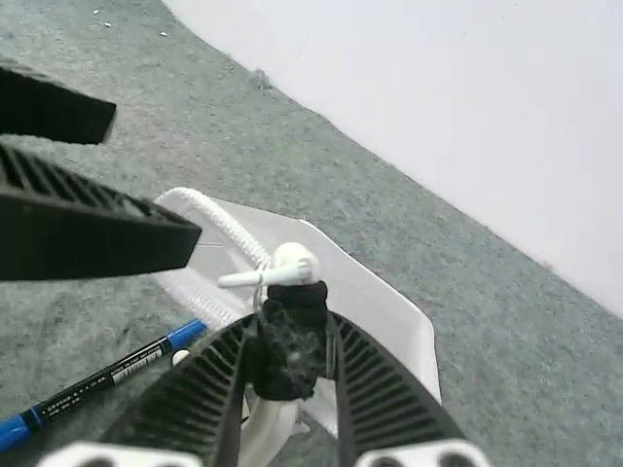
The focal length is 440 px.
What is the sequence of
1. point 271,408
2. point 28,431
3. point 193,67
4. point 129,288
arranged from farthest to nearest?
point 193,67 → point 129,288 → point 28,431 → point 271,408

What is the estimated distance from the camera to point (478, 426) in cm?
27.9

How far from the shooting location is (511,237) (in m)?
0.443

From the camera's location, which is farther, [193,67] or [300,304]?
[193,67]

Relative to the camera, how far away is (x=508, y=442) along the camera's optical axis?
27.9 cm

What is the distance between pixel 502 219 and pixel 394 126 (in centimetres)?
14.8

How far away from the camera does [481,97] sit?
0.413 m

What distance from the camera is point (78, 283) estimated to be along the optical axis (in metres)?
0.265

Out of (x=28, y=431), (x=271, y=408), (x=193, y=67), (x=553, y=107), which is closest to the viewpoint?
(x=271, y=408)

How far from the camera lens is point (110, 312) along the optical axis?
25.7 cm

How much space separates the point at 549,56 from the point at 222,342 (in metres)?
0.379

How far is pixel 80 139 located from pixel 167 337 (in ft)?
0.464

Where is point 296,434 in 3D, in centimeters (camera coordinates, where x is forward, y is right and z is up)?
(24.1, -1.3, -11.0)

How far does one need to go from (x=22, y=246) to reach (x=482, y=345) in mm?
315

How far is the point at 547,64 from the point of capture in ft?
1.220

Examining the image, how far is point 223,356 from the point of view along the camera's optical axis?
109mm

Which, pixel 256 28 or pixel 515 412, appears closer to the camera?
pixel 515 412

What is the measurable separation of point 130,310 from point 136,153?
6.46 inches

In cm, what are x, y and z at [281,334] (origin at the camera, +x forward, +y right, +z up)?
(12.3, -1.1, -2.8)

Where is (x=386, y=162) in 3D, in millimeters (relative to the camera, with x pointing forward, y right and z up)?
(487, 74, 79)

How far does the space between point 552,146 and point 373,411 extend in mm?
379

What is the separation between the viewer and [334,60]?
489 mm

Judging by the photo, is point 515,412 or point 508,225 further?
point 508,225
